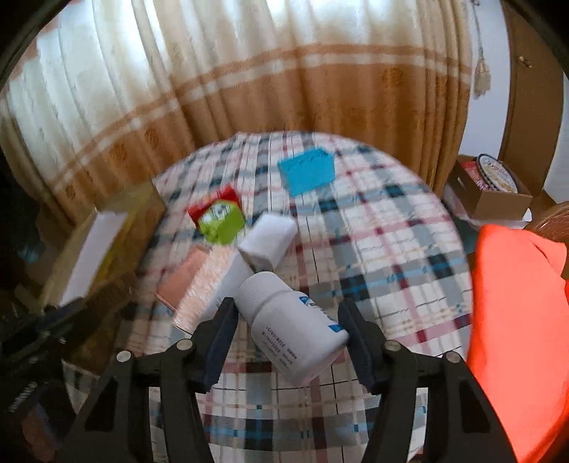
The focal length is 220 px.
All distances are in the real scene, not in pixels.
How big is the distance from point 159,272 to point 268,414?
199 mm

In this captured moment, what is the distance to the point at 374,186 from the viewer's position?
9.42 inches

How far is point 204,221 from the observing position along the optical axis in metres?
0.223

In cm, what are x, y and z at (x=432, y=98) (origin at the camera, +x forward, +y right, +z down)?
(43.1, 43.8, -43.8)

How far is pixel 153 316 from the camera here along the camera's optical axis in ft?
0.627

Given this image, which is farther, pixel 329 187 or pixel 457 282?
pixel 329 187

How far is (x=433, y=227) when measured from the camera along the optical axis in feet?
0.595

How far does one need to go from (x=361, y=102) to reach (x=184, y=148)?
1.887ft

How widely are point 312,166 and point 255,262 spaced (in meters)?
0.129

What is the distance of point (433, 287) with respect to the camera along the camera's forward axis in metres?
0.145

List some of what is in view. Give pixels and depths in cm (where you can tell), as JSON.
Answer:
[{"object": "white box", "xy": [267, 240], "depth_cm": 19.9}, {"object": "cardboard box", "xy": [491, 189]}, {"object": "white pill bottle", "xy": [292, 331], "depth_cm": 8.5}, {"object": "orange cloth", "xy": [516, 321]}]

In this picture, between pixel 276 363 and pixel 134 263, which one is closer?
pixel 276 363

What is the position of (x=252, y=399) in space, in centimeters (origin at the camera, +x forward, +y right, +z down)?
(12.7, -2.4, 11.0)

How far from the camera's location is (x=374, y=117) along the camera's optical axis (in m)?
0.576

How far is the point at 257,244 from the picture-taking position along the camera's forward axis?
0.199 meters

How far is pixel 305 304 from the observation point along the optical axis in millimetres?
95

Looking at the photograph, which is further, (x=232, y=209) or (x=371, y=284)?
(x=232, y=209)

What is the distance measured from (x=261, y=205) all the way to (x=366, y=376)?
23.0 cm
